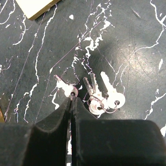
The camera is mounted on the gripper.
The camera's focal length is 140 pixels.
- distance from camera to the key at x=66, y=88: 157 mm.
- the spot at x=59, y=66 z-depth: 153 mm.
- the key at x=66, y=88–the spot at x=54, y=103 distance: 25 mm.
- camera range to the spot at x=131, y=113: 152 mm.
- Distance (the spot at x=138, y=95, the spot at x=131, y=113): 22 mm.
